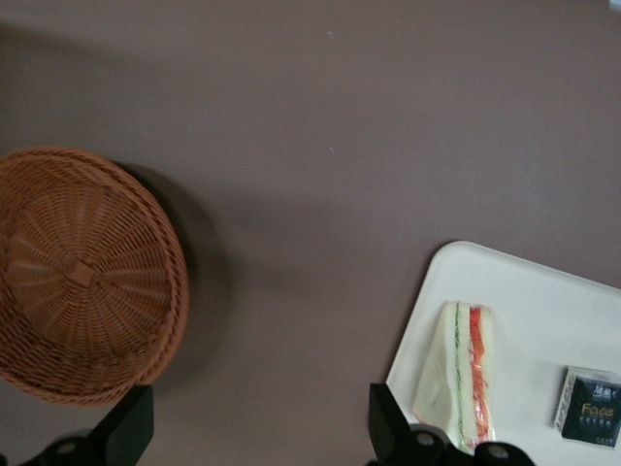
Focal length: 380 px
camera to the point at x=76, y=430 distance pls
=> 49.8cm
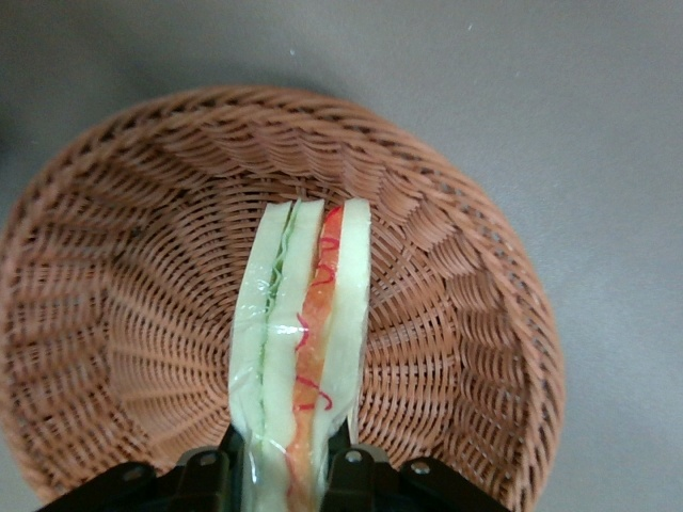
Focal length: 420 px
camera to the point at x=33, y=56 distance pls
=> 23.3cm
